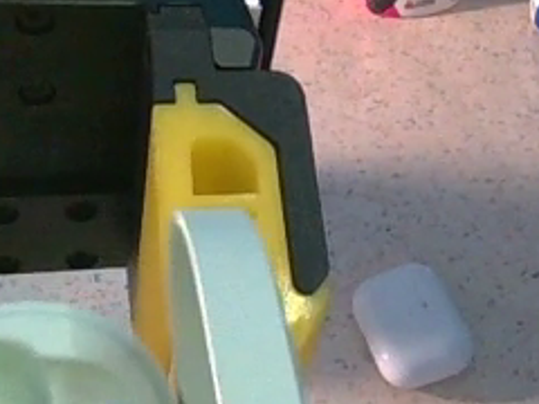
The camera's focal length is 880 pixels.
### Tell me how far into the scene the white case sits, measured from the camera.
Depth: 39.5 cm.

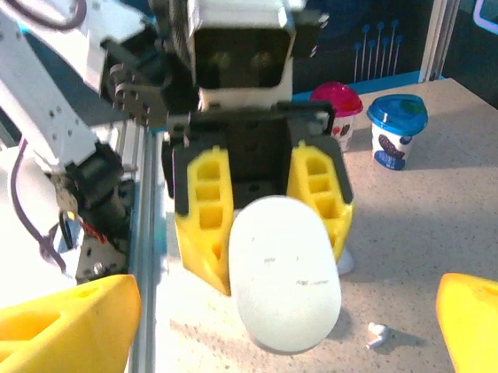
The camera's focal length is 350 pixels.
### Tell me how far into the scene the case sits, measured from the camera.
Depth: 12.8 cm.

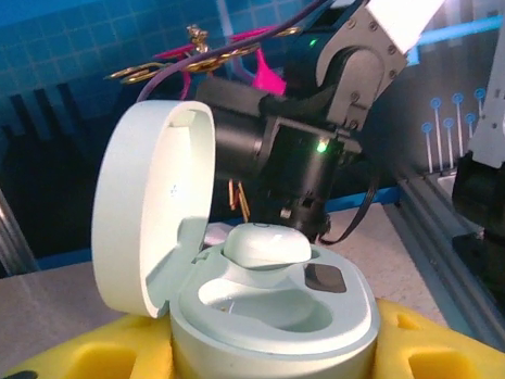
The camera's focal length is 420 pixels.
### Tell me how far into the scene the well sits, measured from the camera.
Depth: 7.9 cm.

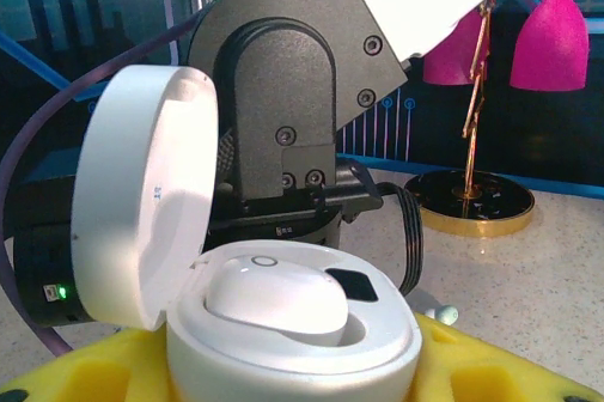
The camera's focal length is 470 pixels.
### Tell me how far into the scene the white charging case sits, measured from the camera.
Depth: 6.7 cm.

